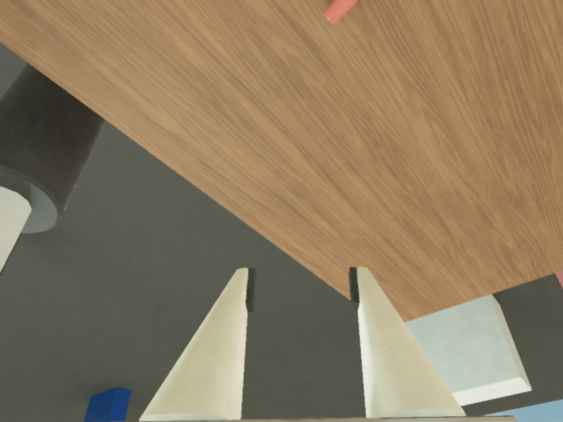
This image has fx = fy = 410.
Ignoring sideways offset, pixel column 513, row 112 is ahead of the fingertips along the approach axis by 20.3 centimetres.
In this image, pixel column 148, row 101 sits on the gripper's left.
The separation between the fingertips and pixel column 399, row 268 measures 38.0 centimetres.
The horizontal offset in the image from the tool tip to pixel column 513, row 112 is 17.2 centimetres to the right.
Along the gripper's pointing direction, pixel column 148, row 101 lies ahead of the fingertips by 19.5 centimetres.
